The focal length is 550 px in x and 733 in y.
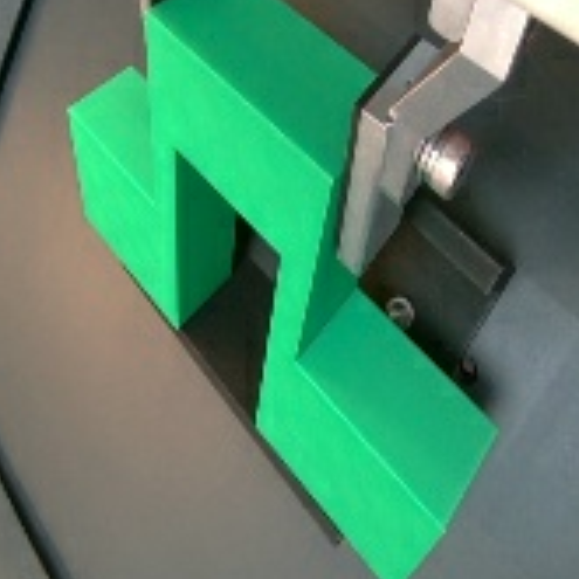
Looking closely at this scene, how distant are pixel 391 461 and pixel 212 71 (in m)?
0.09

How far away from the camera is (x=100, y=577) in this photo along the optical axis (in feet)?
0.92

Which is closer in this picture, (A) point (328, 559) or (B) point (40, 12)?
(A) point (328, 559)

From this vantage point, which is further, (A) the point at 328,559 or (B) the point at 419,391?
(A) the point at 328,559

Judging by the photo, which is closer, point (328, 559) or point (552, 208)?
point (552, 208)

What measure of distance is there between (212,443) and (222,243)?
0.08m

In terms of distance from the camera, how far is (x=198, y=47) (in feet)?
0.43

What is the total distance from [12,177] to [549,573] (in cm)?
29.8

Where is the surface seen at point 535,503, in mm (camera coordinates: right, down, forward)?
(82, 54, 194)

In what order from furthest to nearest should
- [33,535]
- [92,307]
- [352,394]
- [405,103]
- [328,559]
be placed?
[33,535], [92,307], [328,559], [352,394], [405,103]

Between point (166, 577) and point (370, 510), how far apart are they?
14.1cm

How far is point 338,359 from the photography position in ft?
0.53

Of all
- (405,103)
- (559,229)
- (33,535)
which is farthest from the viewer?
(33,535)

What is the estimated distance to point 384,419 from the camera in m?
0.15

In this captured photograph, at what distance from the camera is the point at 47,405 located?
0.30m

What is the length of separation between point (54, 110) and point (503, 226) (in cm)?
23.2

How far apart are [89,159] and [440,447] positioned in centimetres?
14.1

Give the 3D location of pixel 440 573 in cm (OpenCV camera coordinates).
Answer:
(5.4, 7.7, 20.8)

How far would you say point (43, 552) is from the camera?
29.9 cm

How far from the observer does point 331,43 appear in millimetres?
141

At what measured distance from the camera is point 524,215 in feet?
0.63

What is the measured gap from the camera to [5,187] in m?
0.31

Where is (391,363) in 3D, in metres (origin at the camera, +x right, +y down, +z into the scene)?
(0.029, 0.016, 0.164)
